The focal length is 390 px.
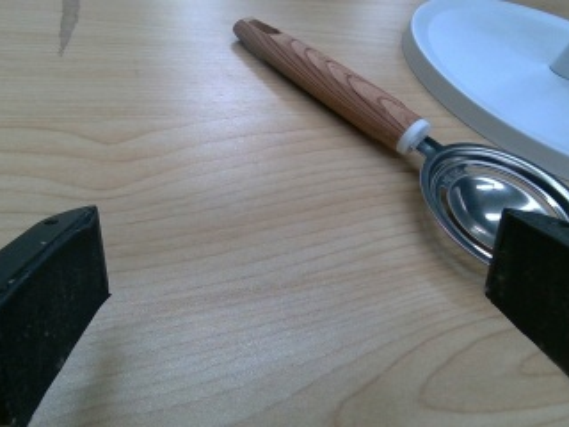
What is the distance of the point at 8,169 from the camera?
0.132 m

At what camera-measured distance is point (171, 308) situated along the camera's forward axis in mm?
115

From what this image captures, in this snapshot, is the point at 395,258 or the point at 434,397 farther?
the point at 395,258

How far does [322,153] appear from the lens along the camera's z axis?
17.6cm

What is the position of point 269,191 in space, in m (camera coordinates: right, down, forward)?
(-0.006, -0.009, 0.154)

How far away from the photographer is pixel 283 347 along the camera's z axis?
0.379 ft

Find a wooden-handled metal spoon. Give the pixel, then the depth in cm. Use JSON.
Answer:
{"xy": [342, 88], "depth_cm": 18.5}

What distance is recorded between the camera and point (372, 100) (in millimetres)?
179

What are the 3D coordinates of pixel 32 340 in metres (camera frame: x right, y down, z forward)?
(-0.041, 0.021, 0.060)

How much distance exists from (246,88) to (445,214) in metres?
0.111

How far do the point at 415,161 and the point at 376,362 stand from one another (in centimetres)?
10.3

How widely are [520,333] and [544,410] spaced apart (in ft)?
0.080

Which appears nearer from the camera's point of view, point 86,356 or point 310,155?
point 86,356

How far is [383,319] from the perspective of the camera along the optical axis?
130 millimetres

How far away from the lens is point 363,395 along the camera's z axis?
112 mm

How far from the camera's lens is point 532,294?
82mm

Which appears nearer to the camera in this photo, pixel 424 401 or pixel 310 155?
pixel 424 401

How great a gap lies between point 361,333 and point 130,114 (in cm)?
12.9
